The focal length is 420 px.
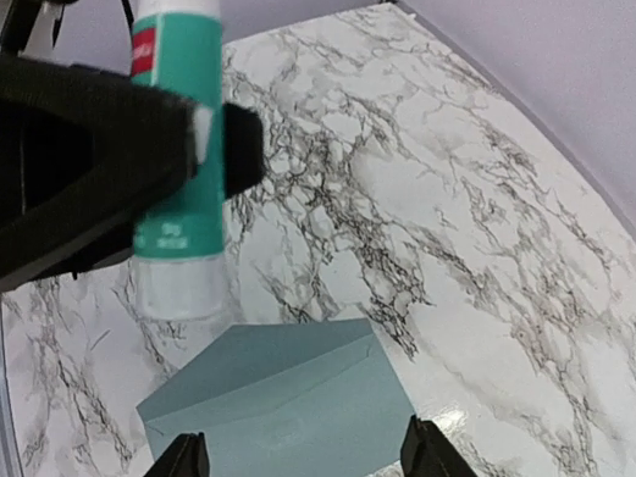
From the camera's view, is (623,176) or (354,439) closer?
(354,439)

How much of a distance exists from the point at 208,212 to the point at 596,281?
1.470 feet

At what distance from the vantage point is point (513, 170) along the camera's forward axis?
0.467 metres

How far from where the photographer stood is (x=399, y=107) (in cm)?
52.3

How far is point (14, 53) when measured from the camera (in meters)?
0.105

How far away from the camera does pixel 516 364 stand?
0.346 meters

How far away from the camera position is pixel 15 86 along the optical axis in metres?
0.070

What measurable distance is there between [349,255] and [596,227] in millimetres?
298

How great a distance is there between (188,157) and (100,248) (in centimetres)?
6.7

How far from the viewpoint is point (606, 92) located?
409mm

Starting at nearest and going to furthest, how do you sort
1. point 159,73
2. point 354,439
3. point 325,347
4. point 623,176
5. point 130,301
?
1. point 159,73
2. point 354,439
3. point 325,347
4. point 130,301
5. point 623,176

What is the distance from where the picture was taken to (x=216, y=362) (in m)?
0.328

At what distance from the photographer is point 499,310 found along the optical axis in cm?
37.4

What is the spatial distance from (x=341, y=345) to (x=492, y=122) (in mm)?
355

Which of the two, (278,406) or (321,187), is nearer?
(278,406)

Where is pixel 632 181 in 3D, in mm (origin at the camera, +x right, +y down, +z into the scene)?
(390, -70, 418)

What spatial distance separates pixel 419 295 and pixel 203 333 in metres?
0.202

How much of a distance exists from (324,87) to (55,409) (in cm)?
50.3

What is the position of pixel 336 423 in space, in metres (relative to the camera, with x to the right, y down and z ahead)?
(0.017, 0.152, 0.324)

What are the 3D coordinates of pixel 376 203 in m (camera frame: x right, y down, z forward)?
(0.062, -0.037, 0.442)

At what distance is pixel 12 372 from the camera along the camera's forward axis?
1.114 feet

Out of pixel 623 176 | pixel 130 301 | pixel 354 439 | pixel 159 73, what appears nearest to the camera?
pixel 159 73

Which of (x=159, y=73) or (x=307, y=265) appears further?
(x=307, y=265)
